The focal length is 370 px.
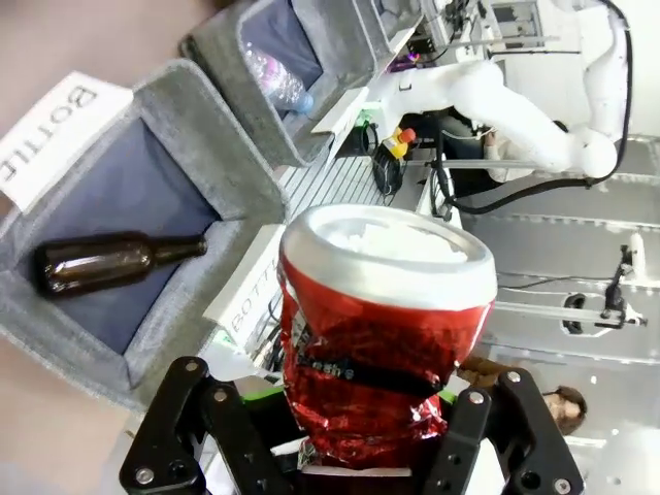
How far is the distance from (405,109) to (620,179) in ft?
10.116

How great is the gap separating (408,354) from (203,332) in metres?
0.320

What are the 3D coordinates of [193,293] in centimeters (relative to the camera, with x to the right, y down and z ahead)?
(-16.0, 4.7, 41.5)

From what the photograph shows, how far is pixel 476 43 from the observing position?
1.895 m

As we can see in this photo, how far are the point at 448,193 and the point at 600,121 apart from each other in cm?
72.9

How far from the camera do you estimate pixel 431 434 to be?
0.304ft

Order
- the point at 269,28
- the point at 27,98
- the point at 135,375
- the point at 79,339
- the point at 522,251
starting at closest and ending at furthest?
the point at 27,98 → the point at 79,339 → the point at 135,375 → the point at 269,28 → the point at 522,251

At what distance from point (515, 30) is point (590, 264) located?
75.62 inches

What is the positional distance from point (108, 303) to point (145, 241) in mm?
84

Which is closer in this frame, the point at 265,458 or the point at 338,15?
the point at 265,458

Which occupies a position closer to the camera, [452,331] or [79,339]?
[452,331]

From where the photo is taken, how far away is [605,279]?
2.397m

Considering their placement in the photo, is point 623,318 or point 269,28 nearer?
point 269,28

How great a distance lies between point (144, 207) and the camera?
38.2cm

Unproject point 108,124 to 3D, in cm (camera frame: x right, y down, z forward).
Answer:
(-18.6, -10.8, 26.2)

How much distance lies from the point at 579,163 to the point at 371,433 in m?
0.873

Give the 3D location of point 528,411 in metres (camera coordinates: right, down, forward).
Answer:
(0.059, 0.048, 0.094)

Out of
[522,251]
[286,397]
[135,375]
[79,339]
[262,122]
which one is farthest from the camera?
[522,251]

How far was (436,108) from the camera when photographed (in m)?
0.880

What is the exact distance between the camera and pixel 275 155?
1.553 feet

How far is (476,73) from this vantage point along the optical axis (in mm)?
741

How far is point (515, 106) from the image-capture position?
0.724 m

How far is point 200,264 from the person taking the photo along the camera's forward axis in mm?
430
